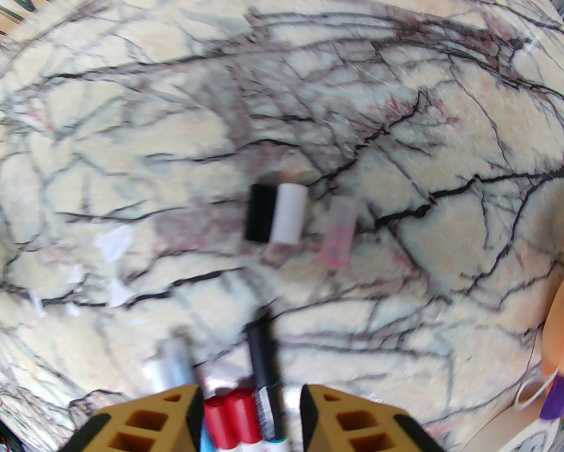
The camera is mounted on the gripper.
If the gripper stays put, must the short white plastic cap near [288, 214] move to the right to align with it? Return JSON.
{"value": false}
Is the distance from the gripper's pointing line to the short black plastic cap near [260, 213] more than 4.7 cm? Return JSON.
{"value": false}
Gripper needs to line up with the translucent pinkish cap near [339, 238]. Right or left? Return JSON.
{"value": "right"}
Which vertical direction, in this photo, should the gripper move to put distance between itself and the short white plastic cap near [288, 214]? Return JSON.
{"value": "down"}
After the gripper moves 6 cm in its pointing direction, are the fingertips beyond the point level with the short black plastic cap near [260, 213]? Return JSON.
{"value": false}
